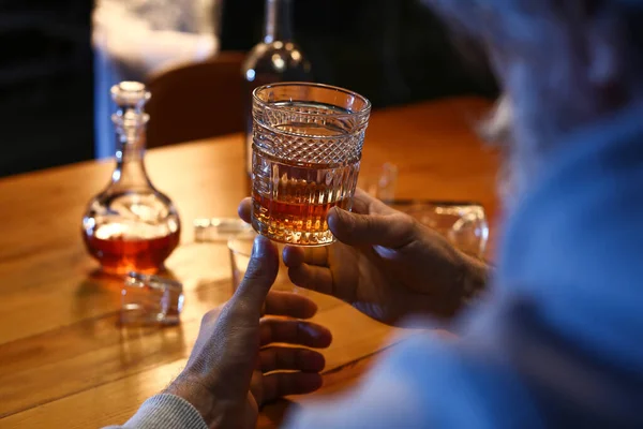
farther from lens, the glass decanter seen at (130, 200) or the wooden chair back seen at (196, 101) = the wooden chair back
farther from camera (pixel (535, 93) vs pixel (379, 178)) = pixel (379, 178)
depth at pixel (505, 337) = 0.89 meters
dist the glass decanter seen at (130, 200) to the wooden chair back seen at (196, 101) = 0.72 meters
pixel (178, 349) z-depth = 1.42 meters
